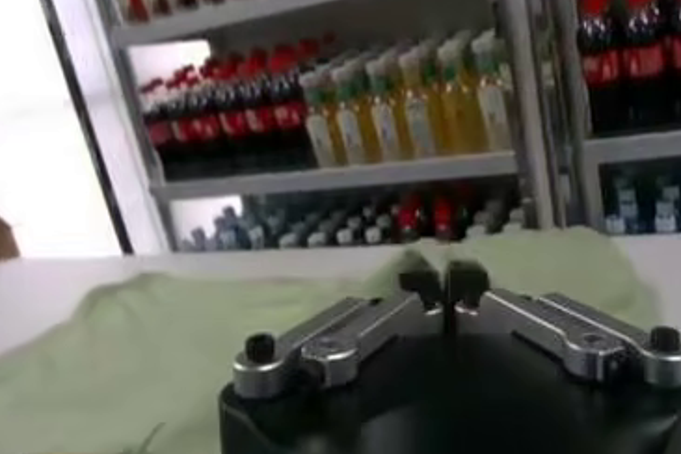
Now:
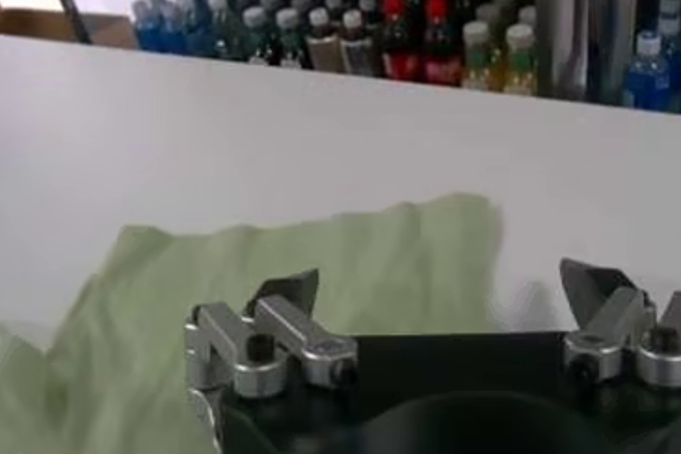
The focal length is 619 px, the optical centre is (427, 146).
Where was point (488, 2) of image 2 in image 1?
[482, 210]
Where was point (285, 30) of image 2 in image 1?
hidden
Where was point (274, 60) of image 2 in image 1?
hidden
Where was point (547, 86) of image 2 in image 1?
hidden
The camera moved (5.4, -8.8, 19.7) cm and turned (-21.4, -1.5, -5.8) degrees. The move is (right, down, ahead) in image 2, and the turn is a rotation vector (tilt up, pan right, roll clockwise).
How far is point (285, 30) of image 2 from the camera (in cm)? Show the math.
Match in image 1: hidden, so can't triangulate
Depth by eye ~ 108.8 cm
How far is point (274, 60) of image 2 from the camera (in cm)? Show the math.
Match in image 1: hidden, so can't triangulate
Depth by eye ~ 114.9 cm
